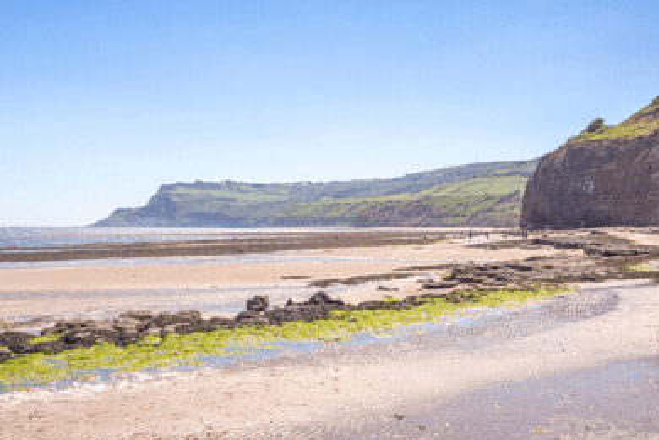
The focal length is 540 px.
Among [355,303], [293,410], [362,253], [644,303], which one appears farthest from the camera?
[362,253]

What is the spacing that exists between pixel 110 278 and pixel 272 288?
523 inches

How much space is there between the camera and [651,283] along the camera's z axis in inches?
950

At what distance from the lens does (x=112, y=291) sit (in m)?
31.0

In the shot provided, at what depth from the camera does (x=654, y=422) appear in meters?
7.92

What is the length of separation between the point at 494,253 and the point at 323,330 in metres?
40.3

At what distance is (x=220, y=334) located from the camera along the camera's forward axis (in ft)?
58.3

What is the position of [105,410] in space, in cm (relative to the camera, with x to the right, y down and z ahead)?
(-405, 350, 1078)

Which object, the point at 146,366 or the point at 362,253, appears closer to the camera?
the point at 146,366

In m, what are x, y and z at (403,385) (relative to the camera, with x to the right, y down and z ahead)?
(1.57, 3.42, 11.18)

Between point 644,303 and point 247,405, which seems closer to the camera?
point 247,405

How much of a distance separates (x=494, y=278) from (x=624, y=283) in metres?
7.13

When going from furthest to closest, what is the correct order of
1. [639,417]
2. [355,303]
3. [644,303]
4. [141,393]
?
1. [355,303]
2. [644,303]
3. [141,393]
4. [639,417]

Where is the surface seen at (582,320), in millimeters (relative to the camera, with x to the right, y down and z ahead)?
(8332, 3330, 16802)

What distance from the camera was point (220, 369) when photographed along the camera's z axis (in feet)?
44.2

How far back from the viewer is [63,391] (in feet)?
40.5

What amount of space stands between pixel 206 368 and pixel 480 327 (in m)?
8.51

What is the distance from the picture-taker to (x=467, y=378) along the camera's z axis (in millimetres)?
11345

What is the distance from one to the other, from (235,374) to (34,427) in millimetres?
4007

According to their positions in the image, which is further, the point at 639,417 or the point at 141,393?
the point at 141,393

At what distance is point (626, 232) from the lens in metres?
68.1

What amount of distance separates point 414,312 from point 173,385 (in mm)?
10477

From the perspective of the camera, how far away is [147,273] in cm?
4075
